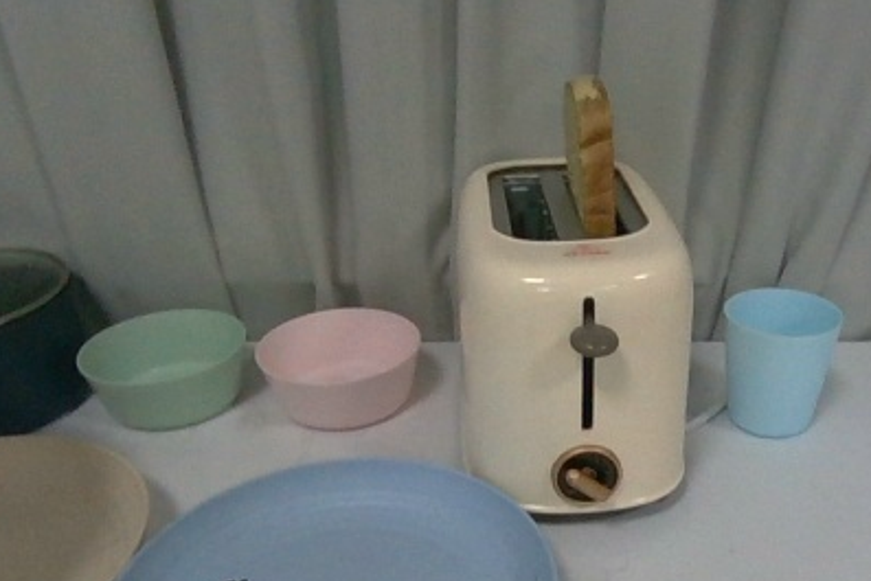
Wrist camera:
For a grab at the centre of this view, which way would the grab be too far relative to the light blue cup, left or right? Left
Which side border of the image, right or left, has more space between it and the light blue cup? Left
